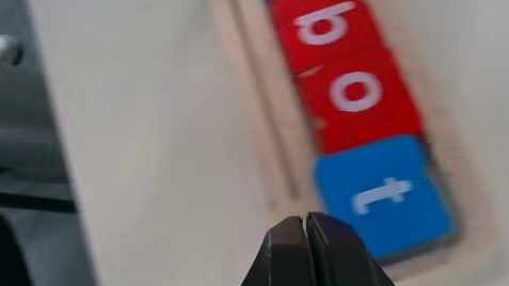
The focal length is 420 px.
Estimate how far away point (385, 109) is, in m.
0.129
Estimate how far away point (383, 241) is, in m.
0.116
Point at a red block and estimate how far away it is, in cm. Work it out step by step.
Pixel: (324, 22)
Edges: (280, 37), (369, 8)
Apparent size = sqrt((369 - 280)^2 + (37 - 8)^2) = 94 px
True size: about 3.1 cm
Distance from the camera = focal length * true size / apparent size = 420 * 3.1 / 94 = 13.9 cm
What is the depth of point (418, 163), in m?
0.122
